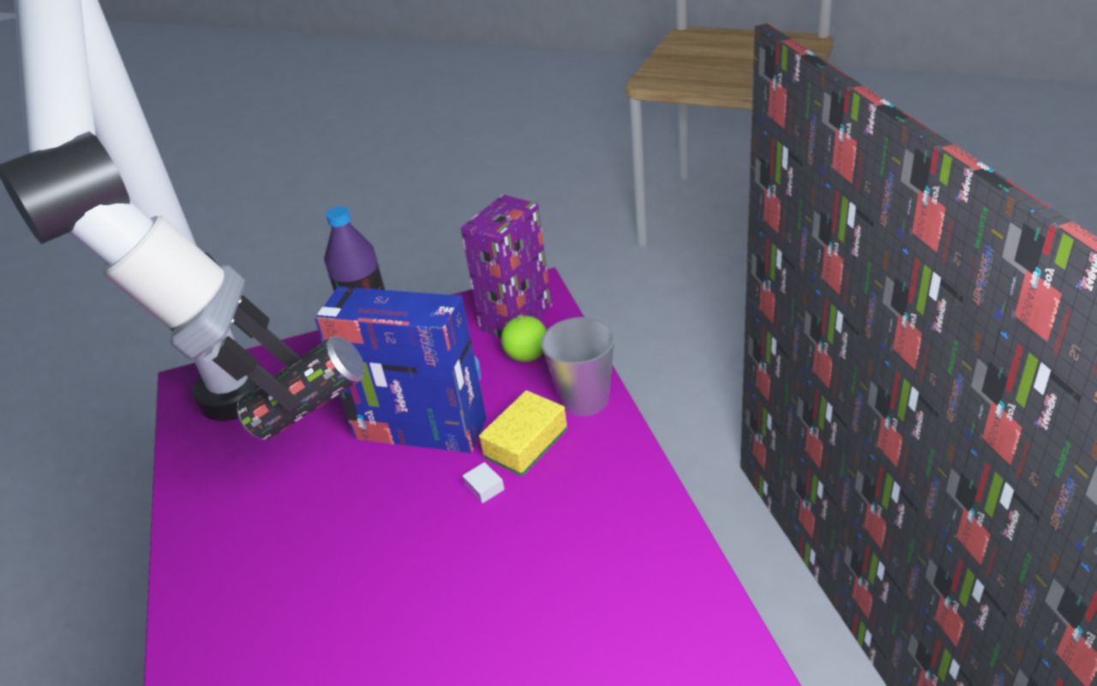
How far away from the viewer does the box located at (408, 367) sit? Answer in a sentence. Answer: Looking through the camera, the box located at (408, 367) is about 106.9cm away.
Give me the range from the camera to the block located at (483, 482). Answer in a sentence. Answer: In this image, the depth of the block located at (483, 482) is roughly 107.7cm.
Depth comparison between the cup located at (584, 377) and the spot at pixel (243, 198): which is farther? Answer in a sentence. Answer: Ranking the cup located at (584, 377) and the spot at pixel (243, 198) by depth, the farther comes out as the spot at pixel (243, 198).
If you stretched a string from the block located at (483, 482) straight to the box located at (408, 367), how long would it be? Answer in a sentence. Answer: Taking depth into account, the block located at (483, 482) and the box located at (408, 367) are 16.0cm apart.
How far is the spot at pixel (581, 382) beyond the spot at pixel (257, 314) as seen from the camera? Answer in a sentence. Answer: The front-to-back separation from the spot at pixel (257, 314) back to the spot at pixel (581, 382) is 18.2cm.
